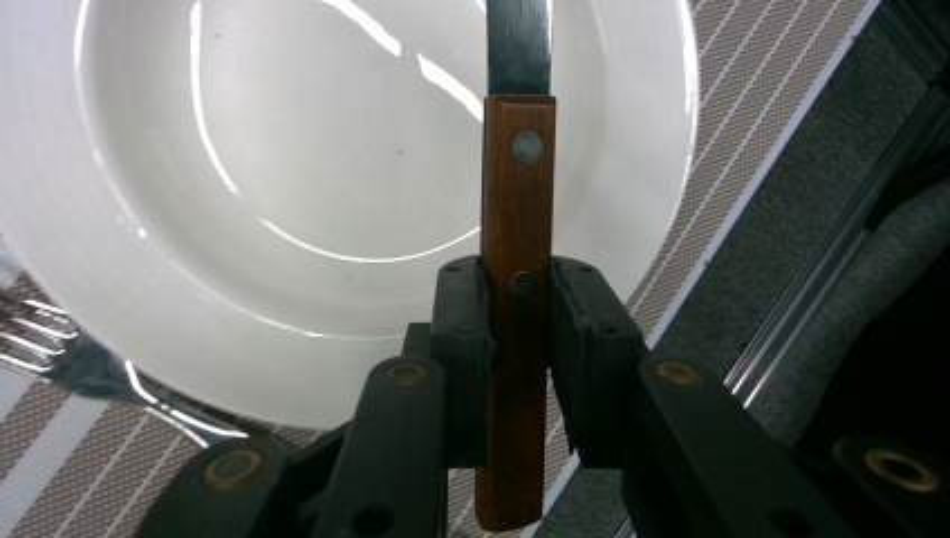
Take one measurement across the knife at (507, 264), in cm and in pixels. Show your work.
Physical size ≈ 1.2 cm
Edge pixels: (482, 264), (549, 266)
Apparent size = √((549 − 482)² + (266 − 264)²) = 67 px
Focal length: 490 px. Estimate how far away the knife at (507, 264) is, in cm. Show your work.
Distance from the camera = focal length × physical size / apparent size = 490 × 1.2 / 67 = 8.8 cm
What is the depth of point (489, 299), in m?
0.089
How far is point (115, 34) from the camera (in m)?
0.138
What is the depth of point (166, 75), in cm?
15.1
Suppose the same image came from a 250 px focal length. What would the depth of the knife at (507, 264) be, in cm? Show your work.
Distance from the camera = focal length × physical size / apparent size = 250 × 1.2 / 67 = 4.5 cm
